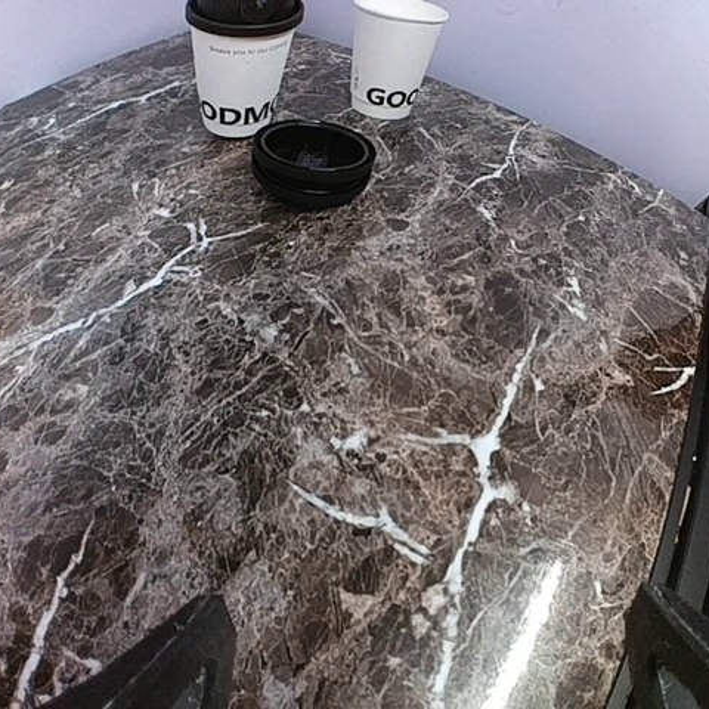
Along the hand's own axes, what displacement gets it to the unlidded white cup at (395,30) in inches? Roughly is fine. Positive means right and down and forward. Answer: -1, -8, +15
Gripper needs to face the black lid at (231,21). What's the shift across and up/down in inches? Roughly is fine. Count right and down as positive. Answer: -5, -7
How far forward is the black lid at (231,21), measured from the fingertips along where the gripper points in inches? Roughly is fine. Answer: 11
